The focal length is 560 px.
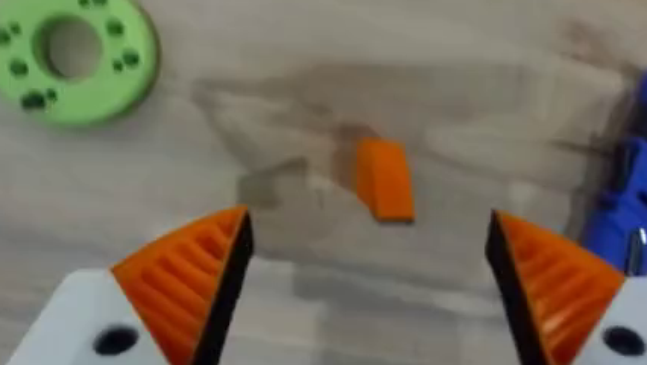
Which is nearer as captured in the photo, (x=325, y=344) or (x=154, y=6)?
(x=154, y=6)

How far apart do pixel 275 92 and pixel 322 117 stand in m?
0.035

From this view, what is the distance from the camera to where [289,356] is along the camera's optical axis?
0.398 metres

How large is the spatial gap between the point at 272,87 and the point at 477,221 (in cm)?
17.4

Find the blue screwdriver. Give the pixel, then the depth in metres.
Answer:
(646,168), 0.363 metres

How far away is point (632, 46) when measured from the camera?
38.8cm

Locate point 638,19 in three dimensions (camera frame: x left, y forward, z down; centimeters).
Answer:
(-22.7, 38.5, -11.8)

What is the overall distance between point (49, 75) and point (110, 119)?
1.65 inches

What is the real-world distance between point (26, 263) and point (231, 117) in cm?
16.0

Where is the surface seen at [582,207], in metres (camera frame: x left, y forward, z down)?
(-0.195, 0.405, 0.019)

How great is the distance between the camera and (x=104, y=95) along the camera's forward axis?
1.105 feet

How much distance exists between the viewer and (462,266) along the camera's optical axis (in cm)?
40.2

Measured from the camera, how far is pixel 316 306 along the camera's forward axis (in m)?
0.394

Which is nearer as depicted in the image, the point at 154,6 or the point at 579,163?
the point at 154,6

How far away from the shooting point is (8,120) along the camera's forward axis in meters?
0.353

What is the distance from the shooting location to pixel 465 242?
1.309ft

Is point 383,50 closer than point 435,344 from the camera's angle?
Yes

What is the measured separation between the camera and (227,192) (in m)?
0.374
